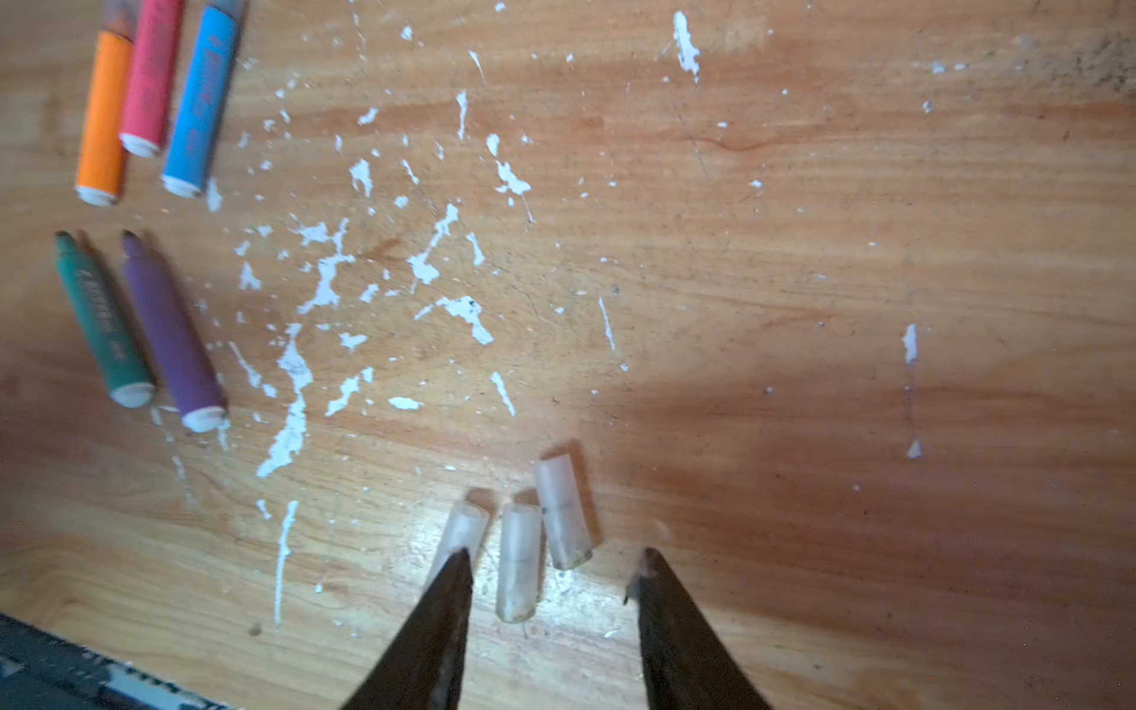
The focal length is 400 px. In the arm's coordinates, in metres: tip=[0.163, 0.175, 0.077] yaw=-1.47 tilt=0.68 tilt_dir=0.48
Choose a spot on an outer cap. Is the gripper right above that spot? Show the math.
Outer cap: pixel (461, 529)
Where the gripper would land: (596, 508)
Offset right in the image ~ -0.053 m
Offset up in the image ~ -0.010 m
Image right, in the arm's axes = (cos(yaw), sin(yaw)) = (cos(-1.47), sin(-1.47)) = (0.101, -0.995)
Image up, in the arm's axes = (-sin(yaw), cos(yaw)) = (0.995, 0.101)
Move = offset right * image right + offset up * image up = -0.053 * (0.101, -0.995) + (-0.010) * (0.995, 0.101) = (-0.015, 0.052) m
Goal = tip + move = (0.163, 0.175) + (-0.015, 0.052) = (0.148, 0.227) m
Distance to move = sqrt((-0.015)**2 + 0.052**2) = 0.054 m
Lined up (within 0.02 m)? 0.054 >= 0.02, so no
